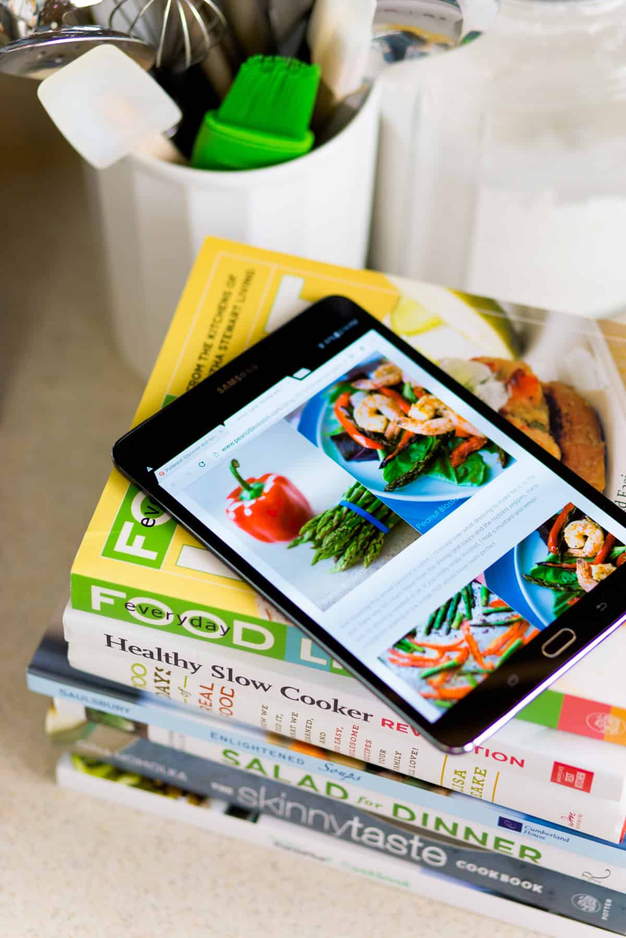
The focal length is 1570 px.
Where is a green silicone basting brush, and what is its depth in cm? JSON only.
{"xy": [260, 116], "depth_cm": 78.8}
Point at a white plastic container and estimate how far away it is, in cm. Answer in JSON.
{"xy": [228, 209], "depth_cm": 82.2}
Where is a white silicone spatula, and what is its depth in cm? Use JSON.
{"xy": [107, 106], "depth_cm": 76.9}
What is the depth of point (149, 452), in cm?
72.6
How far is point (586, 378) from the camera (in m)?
0.778
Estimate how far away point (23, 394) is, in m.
0.952
